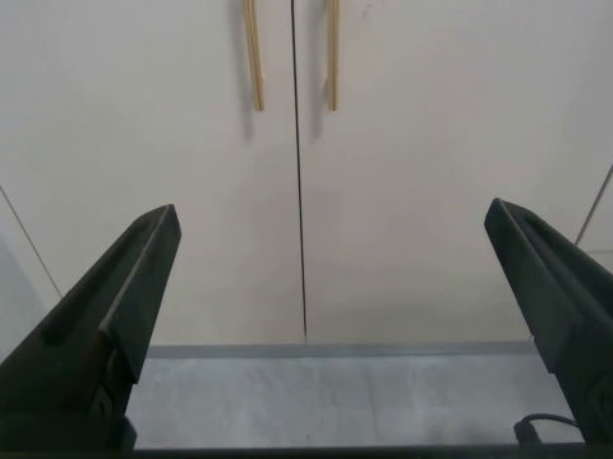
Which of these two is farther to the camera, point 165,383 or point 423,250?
point 165,383

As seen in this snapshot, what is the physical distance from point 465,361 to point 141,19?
0.808 metres

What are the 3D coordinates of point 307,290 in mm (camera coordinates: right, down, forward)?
(1, 101, 677)

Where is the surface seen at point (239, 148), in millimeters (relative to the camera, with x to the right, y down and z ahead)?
(-84, -101, 521)

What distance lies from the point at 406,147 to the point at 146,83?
0.321m

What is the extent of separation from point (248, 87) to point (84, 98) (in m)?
0.194

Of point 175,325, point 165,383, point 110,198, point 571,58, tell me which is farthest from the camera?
point 165,383

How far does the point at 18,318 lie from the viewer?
0.629 metres

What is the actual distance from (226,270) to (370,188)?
0.259m

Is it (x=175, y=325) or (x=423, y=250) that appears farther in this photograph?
(x=175, y=325)

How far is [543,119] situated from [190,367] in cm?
76.1

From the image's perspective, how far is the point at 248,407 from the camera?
78.0 cm

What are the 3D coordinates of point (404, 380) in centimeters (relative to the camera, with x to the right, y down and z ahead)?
(19.3, 30.1, 80.7)

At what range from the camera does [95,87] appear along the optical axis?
0.472m

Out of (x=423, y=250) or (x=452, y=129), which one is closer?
(x=452, y=129)

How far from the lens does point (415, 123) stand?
504mm

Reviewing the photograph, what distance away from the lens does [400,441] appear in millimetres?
718

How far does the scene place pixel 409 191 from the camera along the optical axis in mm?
563

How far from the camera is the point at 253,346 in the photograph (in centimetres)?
76.3

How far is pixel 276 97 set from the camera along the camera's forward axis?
1.588ft

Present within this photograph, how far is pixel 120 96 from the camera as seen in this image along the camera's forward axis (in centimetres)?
47.9

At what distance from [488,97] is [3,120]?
585 mm

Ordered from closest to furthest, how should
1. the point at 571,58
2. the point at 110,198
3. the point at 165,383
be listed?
1. the point at 571,58
2. the point at 110,198
3. the point at 165,383
